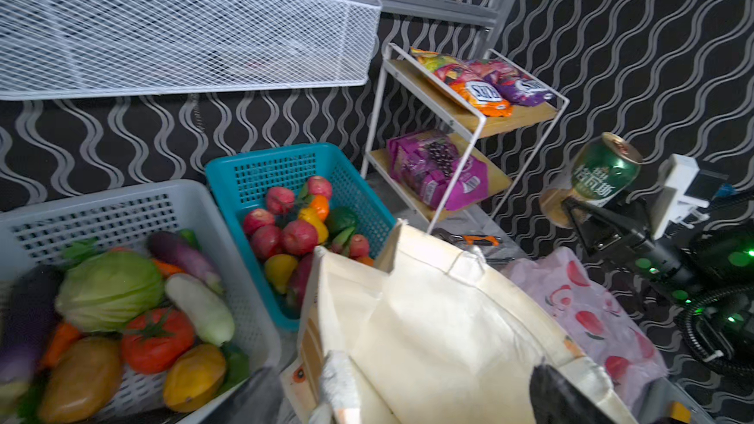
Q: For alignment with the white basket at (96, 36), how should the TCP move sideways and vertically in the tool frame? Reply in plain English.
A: Relative to where the gripper currently aims, the white basket at (96, 36) lies 263 millimetres left and 107 millimetres up.
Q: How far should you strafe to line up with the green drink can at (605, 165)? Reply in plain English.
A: The off-center distance of the green drink can at (605, 165) from the gripper centerline is 234 millimetres right.
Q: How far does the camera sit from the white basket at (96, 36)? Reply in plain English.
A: In camera coordinates, the white basket at (96, 36) has a depth of 247 millimetres.
